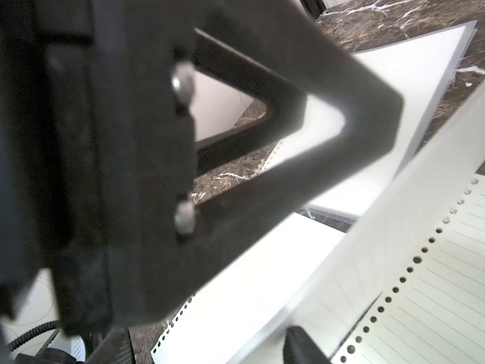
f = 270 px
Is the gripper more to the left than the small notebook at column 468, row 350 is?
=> Yes
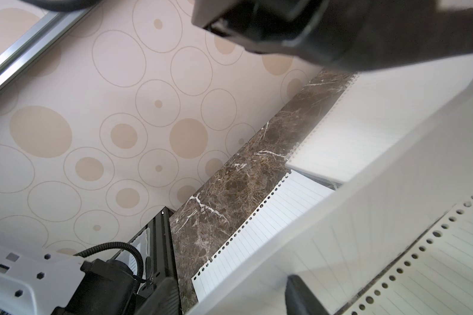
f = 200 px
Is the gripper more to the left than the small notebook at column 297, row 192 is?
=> Yes
